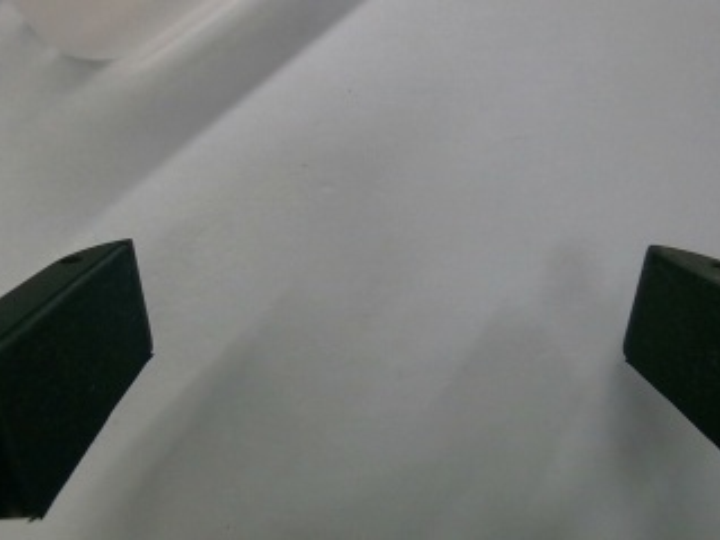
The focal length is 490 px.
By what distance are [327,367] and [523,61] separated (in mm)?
106

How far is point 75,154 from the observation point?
149 mm

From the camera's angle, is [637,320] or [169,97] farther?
[169,97]

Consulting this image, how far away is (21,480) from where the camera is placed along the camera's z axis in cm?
6.0

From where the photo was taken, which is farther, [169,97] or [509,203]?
[169,97]

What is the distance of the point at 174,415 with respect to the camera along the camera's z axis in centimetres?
11.5

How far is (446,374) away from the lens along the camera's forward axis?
4.43 inches

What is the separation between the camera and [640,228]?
0.399 feet

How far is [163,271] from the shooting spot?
0.130m

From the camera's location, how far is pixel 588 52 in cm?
14.5

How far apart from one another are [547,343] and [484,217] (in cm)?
3.5

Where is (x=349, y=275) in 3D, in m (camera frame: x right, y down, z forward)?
(-0.003, 0.001, 0.124)

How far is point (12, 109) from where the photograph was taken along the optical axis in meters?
0.160

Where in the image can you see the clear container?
(104,30)

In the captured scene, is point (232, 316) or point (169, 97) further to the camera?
point (169, 97)

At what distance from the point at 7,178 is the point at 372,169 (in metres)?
0.113

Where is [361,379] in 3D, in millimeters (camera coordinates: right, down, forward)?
(0, 25, 114)
